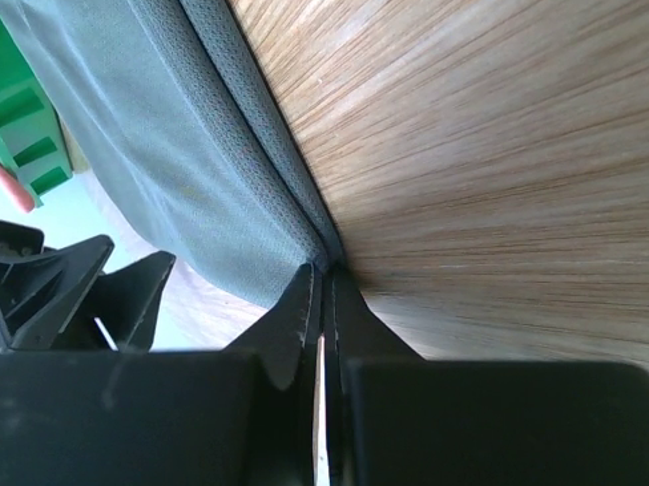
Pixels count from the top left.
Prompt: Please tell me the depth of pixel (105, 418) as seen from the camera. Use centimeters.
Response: 3.3 centimeters

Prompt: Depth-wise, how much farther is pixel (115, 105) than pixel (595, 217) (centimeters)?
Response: 11.5 centimeters

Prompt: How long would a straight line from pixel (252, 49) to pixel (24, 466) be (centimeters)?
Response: 10.6 centimeters

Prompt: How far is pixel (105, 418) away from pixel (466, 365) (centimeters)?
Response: 2.4 centimeters

